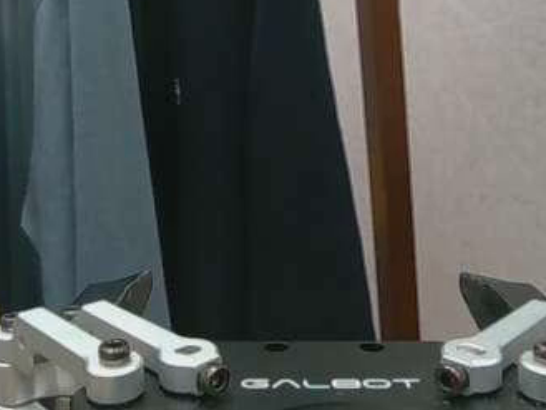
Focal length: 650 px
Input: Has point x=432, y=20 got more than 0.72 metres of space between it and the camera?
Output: yes
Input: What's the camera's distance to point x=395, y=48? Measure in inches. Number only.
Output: 27.3
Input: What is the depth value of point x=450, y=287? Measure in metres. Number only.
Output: 1.657
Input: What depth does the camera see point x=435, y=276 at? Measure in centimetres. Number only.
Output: 168.8
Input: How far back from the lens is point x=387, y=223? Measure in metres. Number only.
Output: 0.741
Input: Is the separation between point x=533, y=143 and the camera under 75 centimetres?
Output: no
